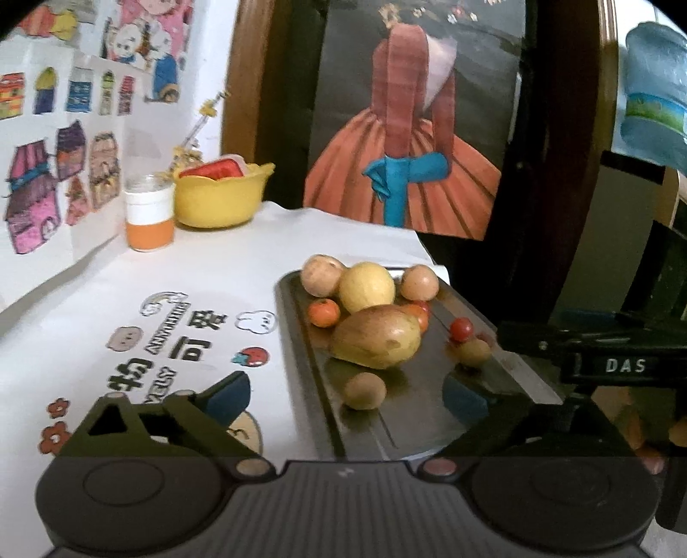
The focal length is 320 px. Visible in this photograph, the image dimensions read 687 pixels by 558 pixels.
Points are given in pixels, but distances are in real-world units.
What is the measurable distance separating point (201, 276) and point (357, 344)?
23.3cm

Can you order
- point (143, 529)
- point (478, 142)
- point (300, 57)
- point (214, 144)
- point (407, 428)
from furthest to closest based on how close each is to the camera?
point (478, 142) > point (300, 57) > point (214, 144) > point (407, 428) > point (143, 529)

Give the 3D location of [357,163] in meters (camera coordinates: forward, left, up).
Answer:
(0.845, -0.030, 0.379)

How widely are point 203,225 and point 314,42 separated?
61.2cm

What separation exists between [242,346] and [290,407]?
0.265 feet

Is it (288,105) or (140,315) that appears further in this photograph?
(288,105)

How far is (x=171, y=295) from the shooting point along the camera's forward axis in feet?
1.04

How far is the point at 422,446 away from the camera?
0.20m

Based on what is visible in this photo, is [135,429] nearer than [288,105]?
Yes

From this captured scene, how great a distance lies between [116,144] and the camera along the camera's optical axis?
0.33 metres

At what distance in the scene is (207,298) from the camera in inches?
12.82

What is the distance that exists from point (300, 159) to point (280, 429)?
31.19 inches

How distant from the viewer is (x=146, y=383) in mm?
205

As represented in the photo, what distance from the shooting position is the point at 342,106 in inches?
29.85

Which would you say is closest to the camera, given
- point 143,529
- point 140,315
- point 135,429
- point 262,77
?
point 143,529

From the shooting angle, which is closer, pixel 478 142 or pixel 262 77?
pixel 262 77

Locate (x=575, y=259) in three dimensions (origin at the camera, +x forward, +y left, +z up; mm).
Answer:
(691, -617, 102)

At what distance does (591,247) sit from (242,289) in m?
0.80

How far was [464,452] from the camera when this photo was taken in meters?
0.07

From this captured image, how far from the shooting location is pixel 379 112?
772mm

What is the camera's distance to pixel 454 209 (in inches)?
36.75

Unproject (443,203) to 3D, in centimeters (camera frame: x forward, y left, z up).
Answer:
(92.0, -29.9, 29.0)

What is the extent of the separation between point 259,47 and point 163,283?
528 millimetres
